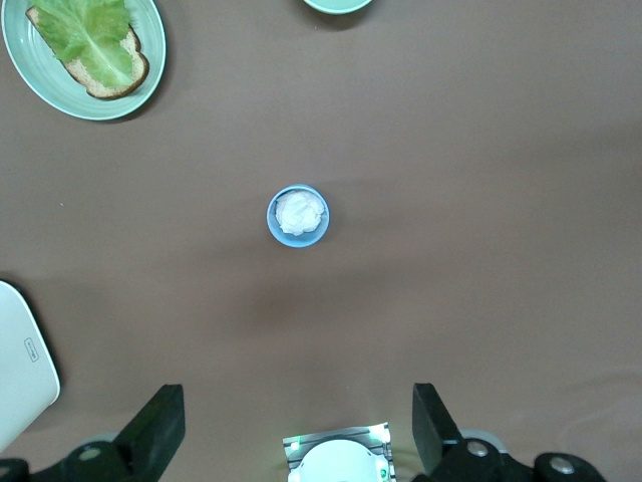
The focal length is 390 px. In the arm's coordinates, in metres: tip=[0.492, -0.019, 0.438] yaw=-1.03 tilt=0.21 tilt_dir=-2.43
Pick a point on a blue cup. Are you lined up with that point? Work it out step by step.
Blue cup: at (304, 240)
Going straight down, the gripper lands at: (305, 209)
Gap right in the image: about -0.003 m
Gap up in the image: about -0.039 m
Image right, in the arm's axes = (cos(yaw), sin(yaw)) = (cos(-1.03), sin(-1.03)) = (0.515, -0.857)
Image up, in the arm's axes = (-sin(yaw), cos(yaw)) = (0.857, 0.515)
Move = gap right * image right + gap up * image up = -0.003 * (0.515, -0.857) + (-0.039) * (0.857, 0.515) = (-0.035, -0.018) m
Goal = tip + move = (0.492, -0.019) + (-0.035, -0.018) = (0.457, -0.037) m
Distance to move = sqrt((-0.035)^2 + (-0.018)^2) = 0.039 m
Lined up (within 0.02 m)? 0.039 >= 0.02, so no
